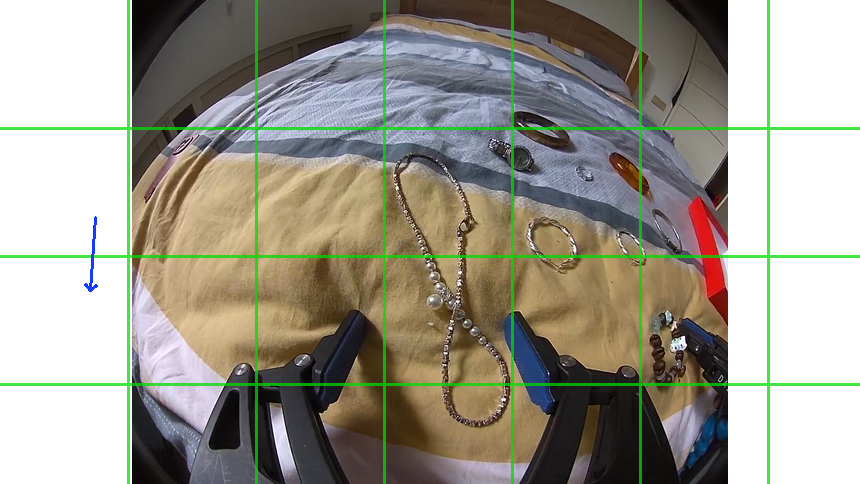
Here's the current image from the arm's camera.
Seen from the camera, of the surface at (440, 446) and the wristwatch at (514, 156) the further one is the wristwatch at (514, 156).
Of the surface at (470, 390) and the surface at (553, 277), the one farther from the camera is the surface at (553, 277).
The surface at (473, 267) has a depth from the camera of 4.7 inches.
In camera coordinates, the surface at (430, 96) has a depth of 9.3 inches.
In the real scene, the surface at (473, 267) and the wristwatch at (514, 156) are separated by 4.9 inches, point to point.
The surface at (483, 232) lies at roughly 5.2 inches from the camera.
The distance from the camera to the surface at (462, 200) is 5.8 inches.
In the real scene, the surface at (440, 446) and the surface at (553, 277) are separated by 4.3 inches, point to point.
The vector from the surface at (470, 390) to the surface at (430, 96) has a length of 11.6 inches.
